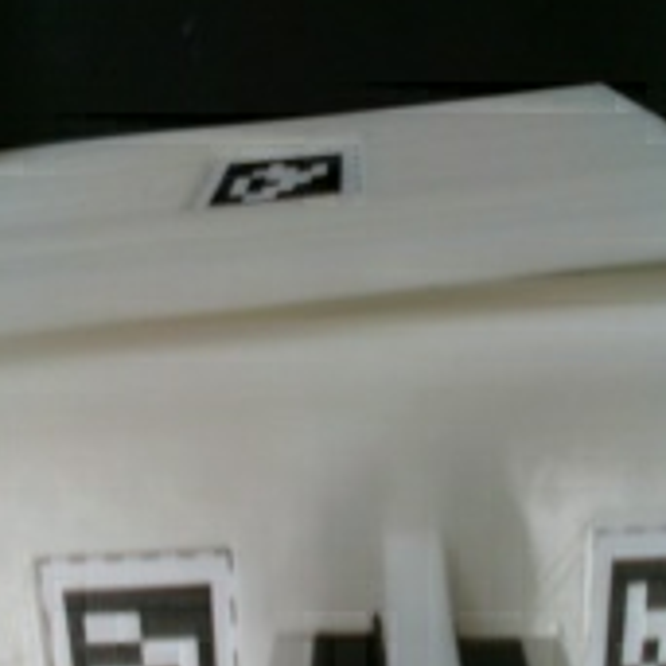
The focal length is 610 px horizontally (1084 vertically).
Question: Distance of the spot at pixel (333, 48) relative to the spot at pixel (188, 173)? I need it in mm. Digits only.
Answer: 45

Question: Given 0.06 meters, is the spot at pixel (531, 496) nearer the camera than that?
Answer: no

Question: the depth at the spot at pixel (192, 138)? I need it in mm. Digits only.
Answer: 121

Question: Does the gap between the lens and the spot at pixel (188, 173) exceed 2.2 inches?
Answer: yes

